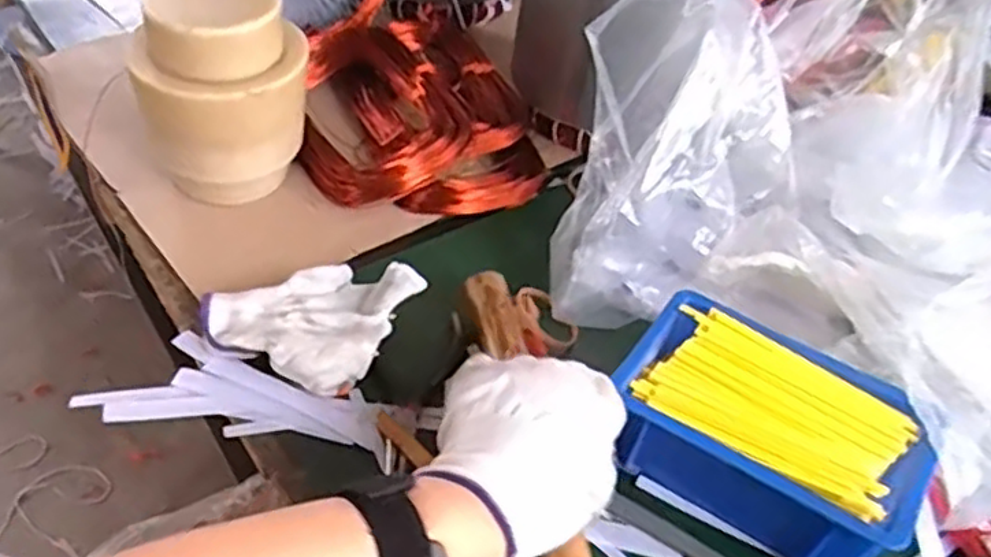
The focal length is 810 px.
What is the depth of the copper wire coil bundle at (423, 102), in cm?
62.3
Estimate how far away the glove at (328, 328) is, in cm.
47.7
